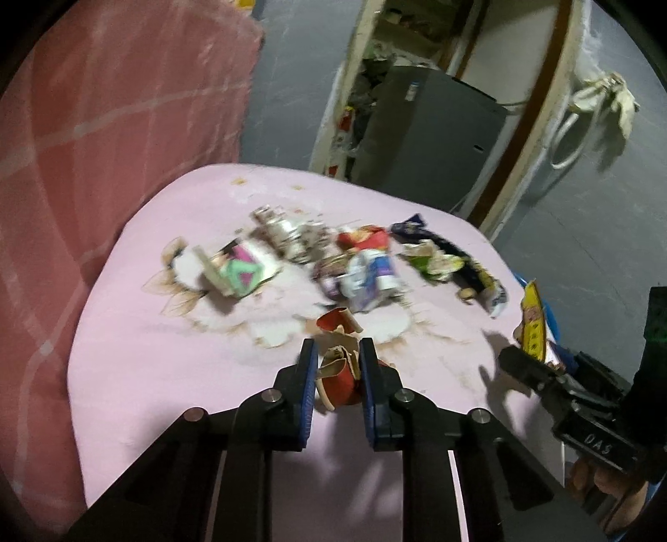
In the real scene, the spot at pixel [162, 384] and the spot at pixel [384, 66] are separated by 173 cm, point to point.
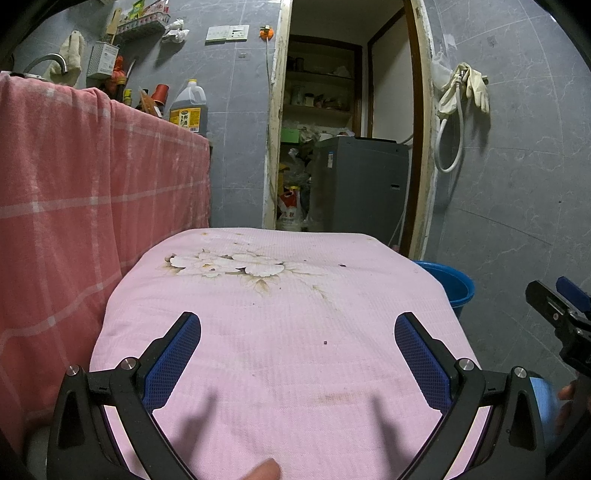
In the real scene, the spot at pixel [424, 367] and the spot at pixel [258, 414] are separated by 11 cm, point to point.
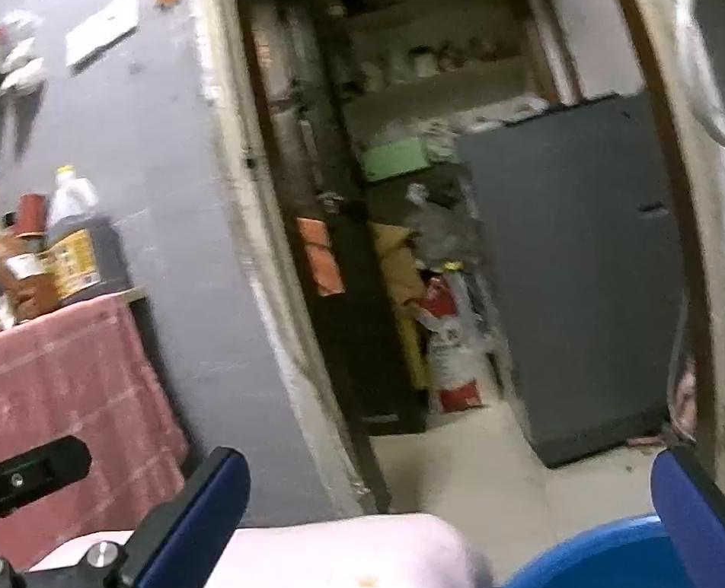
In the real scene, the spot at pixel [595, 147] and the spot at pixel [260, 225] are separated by 74 cm, point to point.
